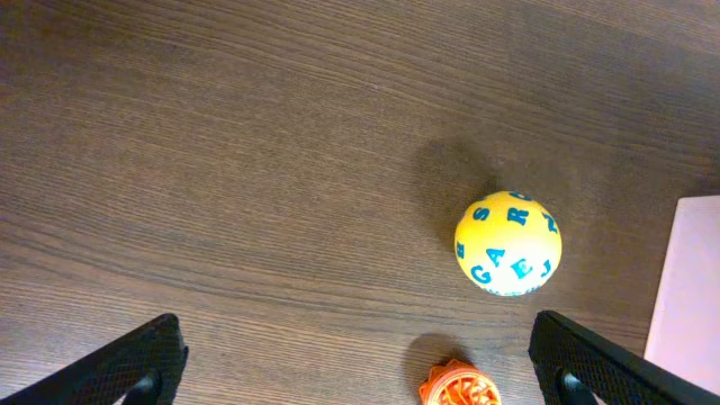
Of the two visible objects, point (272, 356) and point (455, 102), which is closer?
point (272, 356)

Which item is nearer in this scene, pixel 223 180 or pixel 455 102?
pixel 223 180

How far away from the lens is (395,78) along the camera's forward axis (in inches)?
10.76

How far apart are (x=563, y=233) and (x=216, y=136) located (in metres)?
0.27

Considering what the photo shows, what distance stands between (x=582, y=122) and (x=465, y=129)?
0.327ft

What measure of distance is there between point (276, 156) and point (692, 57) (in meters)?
0.36

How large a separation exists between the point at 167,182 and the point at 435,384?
0.742ft

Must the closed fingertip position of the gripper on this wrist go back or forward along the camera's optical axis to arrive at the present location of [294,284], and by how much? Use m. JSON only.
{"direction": "forward", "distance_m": 0.159}

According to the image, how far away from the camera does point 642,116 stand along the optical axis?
0.30 m

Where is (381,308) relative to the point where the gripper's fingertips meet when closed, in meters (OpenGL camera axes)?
(0.015, -0.041, -0.166)

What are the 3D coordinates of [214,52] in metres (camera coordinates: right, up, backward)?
(-0.104, 0.107, -0.257)

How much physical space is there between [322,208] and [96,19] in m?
0.20

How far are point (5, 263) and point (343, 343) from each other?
0.738 feet

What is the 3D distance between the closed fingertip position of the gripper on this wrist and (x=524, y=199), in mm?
170

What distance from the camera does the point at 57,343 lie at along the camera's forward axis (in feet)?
0.76

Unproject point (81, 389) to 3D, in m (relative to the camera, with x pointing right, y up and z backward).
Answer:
(-0.048, -0.032, -0.062)

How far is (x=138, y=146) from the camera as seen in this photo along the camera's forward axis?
9.71 inches

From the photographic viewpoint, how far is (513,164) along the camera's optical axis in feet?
0.92

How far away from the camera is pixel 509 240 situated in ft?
0.69

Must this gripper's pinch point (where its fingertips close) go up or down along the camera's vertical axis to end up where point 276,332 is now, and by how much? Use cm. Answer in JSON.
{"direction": "down", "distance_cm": 5.5}

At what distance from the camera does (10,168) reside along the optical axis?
23.6 centimetres

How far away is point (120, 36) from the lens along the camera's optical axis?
0.25 metres

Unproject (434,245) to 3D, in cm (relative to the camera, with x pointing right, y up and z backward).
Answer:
(5.4, -3.1, -26.9)

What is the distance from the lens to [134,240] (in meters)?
0.24
